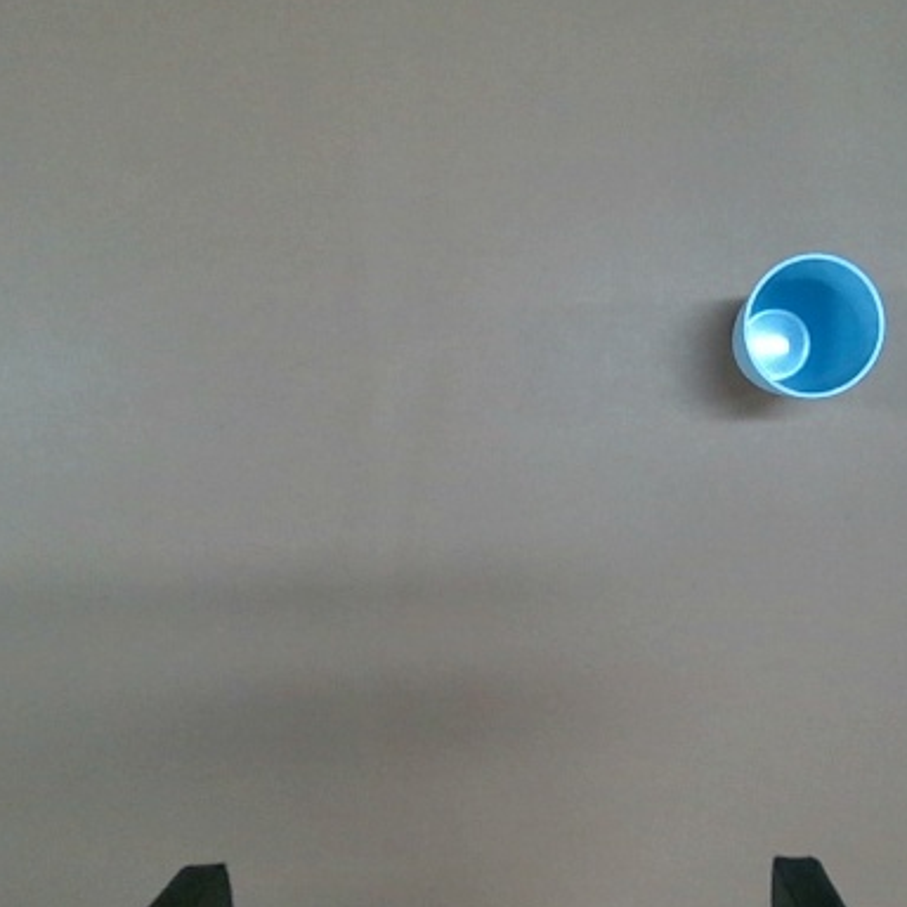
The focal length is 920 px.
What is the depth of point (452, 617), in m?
0.637
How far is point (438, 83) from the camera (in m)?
0.593
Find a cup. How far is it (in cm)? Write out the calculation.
Location: (811, 320)
Edges: (810, 253), (810, 397)
Apparent size = 397 - 253 = 144 px
Real size ≈ 9.1 cm
Depth = focal length × real size / apparent size = 920 × 9.1 / 144 = 58.1 cm
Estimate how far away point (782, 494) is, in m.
0.622
